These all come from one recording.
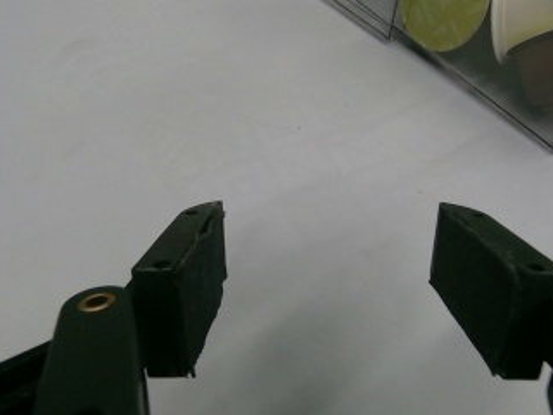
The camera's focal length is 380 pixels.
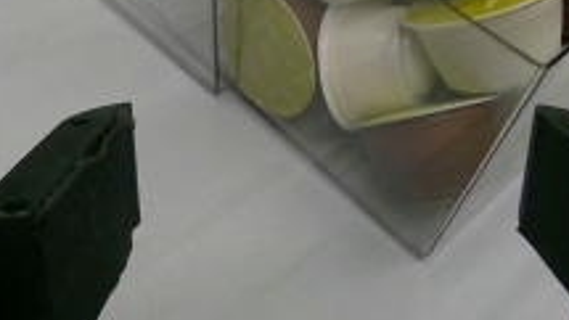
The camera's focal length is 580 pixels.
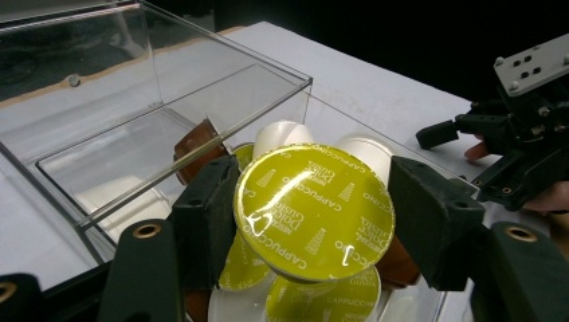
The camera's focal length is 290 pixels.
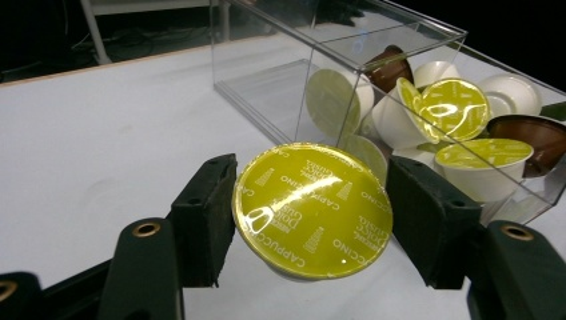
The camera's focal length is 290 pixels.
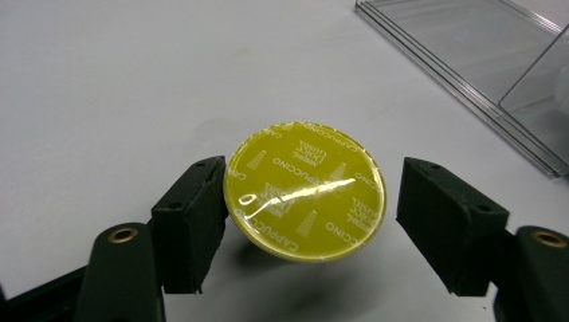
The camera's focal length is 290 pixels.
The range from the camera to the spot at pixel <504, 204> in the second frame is 28.0 centimeters.
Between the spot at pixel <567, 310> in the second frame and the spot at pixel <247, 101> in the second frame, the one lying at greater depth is the spot at pixel <247, 101> in the second frame.
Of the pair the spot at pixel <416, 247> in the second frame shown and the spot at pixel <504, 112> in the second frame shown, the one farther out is the spot at pixel <416, 247> in the second frame shown.
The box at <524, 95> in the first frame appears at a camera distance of 23.6 centimeters.
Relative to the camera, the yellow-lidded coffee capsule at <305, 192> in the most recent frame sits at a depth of 10.1 centimeters.
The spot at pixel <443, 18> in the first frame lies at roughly 25.4 centimeters from the camera.
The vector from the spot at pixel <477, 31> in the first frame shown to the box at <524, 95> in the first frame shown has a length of 5.2 centimeters.
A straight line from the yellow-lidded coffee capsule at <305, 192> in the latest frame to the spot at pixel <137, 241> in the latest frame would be 5.4 centimeters long.
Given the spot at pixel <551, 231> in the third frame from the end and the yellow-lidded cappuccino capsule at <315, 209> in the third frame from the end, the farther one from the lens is the spot at pixel <551, 231> in the third frame from the end.
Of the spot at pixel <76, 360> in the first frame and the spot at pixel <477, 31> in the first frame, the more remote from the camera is the spot at pixel <477, 31> in the first frame.
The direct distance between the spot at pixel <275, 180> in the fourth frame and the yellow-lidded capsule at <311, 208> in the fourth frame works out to 1.5 centimeters.
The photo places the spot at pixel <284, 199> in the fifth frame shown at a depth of 9.8 centimeters.
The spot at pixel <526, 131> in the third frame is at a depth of 26.0 centimeters.
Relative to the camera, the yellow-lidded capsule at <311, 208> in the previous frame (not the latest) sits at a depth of 9.3 centimeters.
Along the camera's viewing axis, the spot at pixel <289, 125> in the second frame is 28.6 centimeters out.
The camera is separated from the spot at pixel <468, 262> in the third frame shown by 7.3 centimeters.
